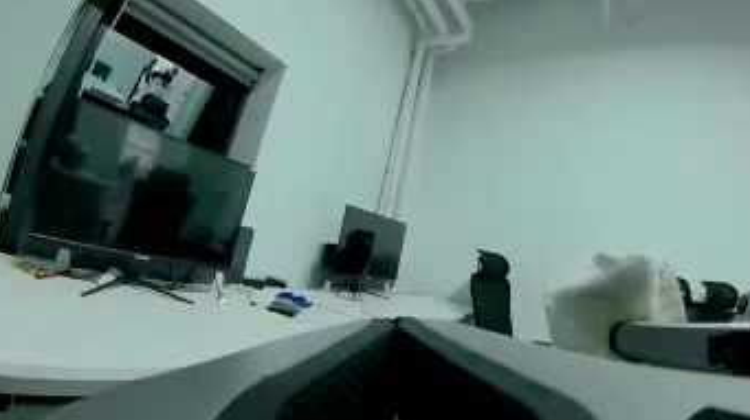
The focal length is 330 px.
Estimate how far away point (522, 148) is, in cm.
226.6
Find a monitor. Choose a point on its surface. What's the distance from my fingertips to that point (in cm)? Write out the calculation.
Where the fingertips would meet: pixel (416, 315), depth ≈ 11.0 cm
Monitor: pixel (370, 238), depth ≈ 174.1 cm
Forward = object depth - fingertip depth = 174.1 - 11.0 = 163.1 cm
Right of the fingertips ≈ -13.2 cm
Down from the fingertips ≈ 35.1 cm
Distance = √(forward² + right² + down²) = √(163.1² + (-13.2)² + 35.1²) = 167.4 cm
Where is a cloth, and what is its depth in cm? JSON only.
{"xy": [605, 293], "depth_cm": 21.8}
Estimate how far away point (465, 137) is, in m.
2.48
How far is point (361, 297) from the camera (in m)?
1.67
